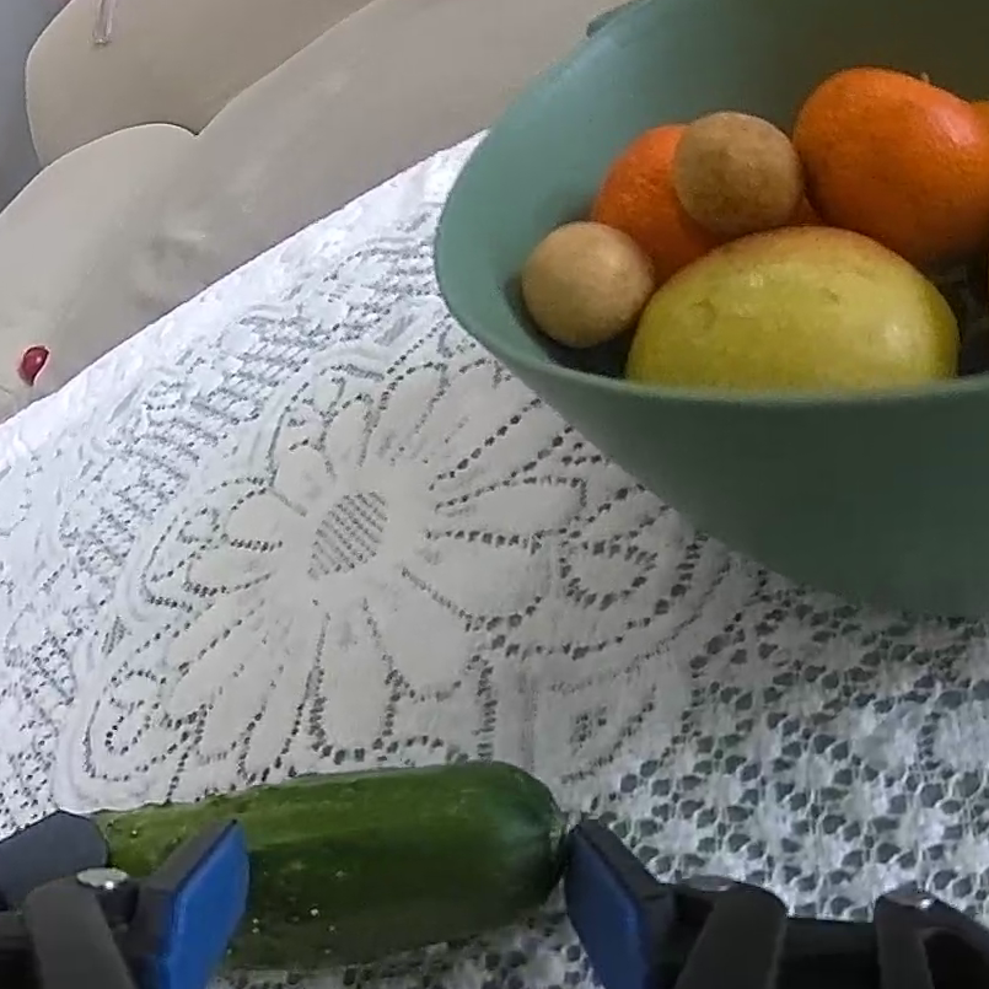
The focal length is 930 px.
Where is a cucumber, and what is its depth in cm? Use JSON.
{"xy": [370, 865], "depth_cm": 13.8}
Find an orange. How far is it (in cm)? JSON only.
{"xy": [902, 161], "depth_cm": 13.7}
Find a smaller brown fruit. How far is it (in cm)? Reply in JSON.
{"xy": [589, 277], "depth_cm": 16.8}
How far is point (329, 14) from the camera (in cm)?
97.9
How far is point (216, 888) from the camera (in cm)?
11.5
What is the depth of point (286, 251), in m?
0.480
